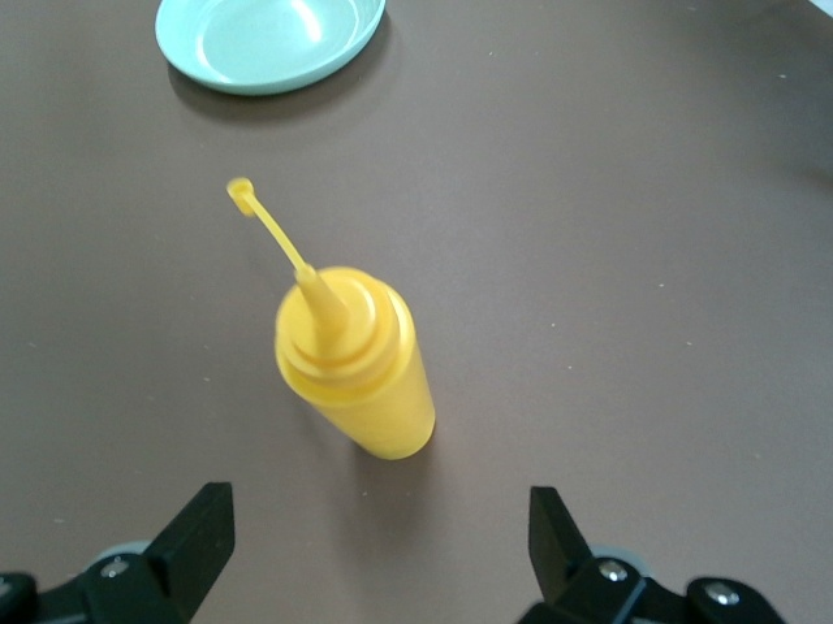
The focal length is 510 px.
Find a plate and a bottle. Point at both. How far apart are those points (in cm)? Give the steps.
Plate: at (236, 46), depth ≈ 43.4 cm
Bottle: at (348, 356), depth ≈ 15.7 cm
Difference in the image plane ≈ 28.3 cm
Depth difference = 43.4 − 15.7 = 27.7 cm
Distance = √(difference in the image plane² + depth difference²) = √(28.3² + 27.7²) = 39.6 cm
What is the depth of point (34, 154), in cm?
41.2
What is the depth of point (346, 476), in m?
0.287
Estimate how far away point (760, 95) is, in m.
0.369
